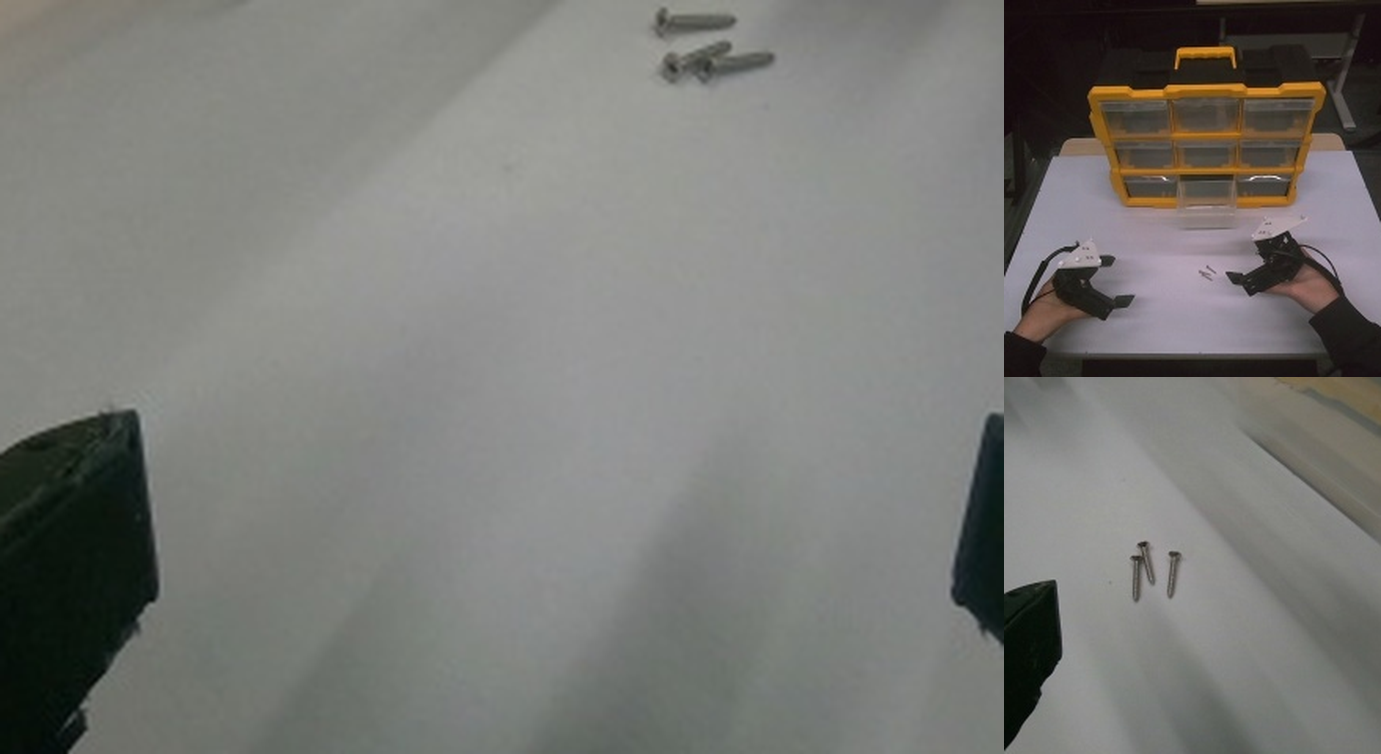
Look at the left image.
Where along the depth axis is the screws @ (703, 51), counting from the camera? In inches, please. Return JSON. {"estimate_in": 8.7}
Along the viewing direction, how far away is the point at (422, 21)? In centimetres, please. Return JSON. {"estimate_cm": 21.8}
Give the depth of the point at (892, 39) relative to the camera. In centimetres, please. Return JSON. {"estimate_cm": 23.6}
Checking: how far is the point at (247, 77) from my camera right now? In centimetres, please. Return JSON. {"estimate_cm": 19.9}
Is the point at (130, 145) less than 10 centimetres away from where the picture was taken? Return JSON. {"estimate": false}
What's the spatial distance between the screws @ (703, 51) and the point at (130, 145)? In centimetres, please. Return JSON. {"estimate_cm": 14.6}
